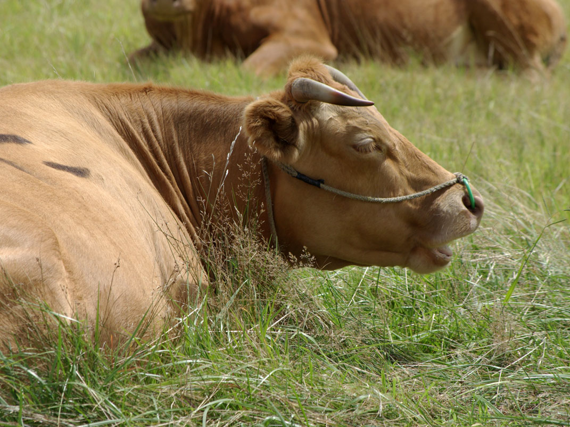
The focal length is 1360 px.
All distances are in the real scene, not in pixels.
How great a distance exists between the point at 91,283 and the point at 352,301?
8.28 feet

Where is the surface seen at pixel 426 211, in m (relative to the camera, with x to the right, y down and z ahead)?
(0.80, -0.01, 7.72)

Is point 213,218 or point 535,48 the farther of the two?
point 535,48

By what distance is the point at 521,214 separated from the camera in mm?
10558

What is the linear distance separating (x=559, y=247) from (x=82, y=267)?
478 cm

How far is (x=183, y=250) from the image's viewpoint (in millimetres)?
7251

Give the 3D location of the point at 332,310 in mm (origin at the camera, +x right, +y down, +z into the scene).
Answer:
(266, 547, 7627)

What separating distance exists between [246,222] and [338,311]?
2.40 ft

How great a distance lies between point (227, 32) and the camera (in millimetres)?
17902

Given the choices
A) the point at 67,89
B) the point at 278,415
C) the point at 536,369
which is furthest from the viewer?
the point at 67,89

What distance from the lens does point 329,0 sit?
19.4 metres

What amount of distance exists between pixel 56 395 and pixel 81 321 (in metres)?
0.39

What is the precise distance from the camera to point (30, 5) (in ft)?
64.4

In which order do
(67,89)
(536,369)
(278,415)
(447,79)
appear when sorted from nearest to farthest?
(278,415) → (536,369) → (67,89) → (447,79)

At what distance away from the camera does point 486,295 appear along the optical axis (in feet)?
28.0

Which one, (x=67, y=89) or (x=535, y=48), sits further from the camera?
(x=535, y=48)

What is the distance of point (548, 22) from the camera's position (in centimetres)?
2085

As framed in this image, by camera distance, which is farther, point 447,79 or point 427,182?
point 447,79

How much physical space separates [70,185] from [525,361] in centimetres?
250

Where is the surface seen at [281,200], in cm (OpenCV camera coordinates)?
(-2, -7, 785)

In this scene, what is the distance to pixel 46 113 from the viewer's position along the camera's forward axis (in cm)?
750

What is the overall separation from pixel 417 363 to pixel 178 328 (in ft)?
4.17

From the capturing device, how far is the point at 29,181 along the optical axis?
6.23m
